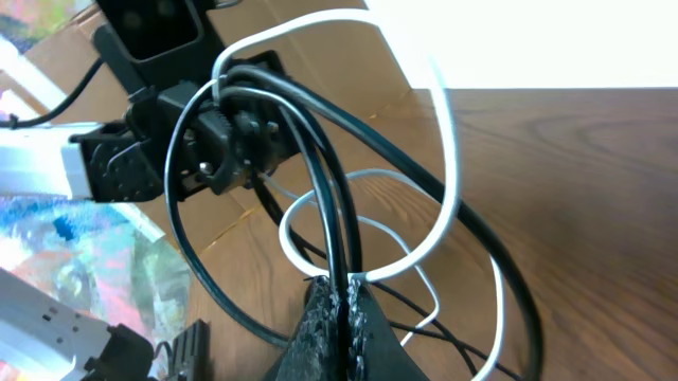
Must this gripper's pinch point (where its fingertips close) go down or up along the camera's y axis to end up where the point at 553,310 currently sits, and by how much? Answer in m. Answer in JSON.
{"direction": "down", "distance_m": 0.075}

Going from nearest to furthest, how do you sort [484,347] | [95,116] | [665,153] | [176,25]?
[176,25] < [484,347] < [665,153] < [95,116]

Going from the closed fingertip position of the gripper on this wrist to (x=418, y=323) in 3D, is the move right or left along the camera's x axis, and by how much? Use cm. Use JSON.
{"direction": "right", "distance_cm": 9.1}

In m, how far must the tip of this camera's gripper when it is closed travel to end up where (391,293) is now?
0.355

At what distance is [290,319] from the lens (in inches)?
19.96

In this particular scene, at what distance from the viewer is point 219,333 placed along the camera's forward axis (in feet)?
1.910

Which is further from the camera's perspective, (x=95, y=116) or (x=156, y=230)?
(x=156, y=230)

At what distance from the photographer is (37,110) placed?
2.501 feet

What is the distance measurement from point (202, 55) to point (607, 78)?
1.839 ft

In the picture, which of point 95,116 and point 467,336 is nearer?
point 467,336

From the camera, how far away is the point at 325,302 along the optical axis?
84mm

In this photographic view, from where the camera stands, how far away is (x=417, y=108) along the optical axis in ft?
2.836

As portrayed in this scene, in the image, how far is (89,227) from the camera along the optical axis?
862mm

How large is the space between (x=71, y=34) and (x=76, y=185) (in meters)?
0.700

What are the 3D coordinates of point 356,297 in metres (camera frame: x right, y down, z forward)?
(0.005, 0.026, 0.081)

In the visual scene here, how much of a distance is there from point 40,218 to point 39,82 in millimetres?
321

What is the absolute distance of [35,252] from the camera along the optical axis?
83.5 centimetres

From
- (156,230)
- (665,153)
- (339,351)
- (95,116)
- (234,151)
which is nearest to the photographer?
(339,351)

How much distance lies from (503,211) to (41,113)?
37.64 inches

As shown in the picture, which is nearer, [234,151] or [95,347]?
[234,151]

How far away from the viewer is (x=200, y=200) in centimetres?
92.2

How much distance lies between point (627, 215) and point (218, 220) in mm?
869

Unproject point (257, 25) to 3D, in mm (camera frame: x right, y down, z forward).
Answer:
(-194, -406, 854)

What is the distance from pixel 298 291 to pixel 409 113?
53.3 centimetres

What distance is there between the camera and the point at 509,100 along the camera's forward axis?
0.639 meters

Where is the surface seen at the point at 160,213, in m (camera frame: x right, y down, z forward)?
(-0.462, 0.065, 0.903)

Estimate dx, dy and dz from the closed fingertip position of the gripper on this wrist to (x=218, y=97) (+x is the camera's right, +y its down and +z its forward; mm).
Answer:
(-53, -76, 62)
